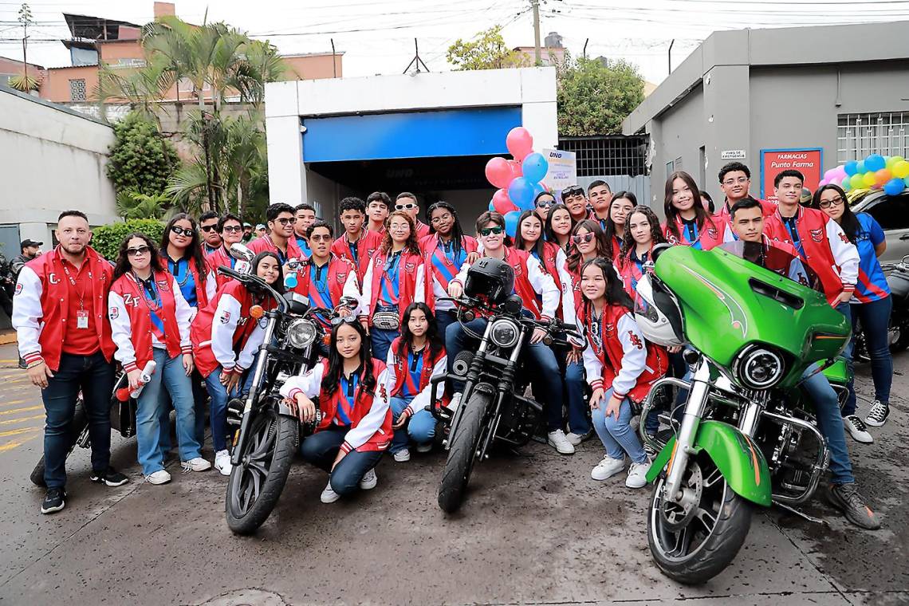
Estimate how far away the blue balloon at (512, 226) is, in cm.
763.1
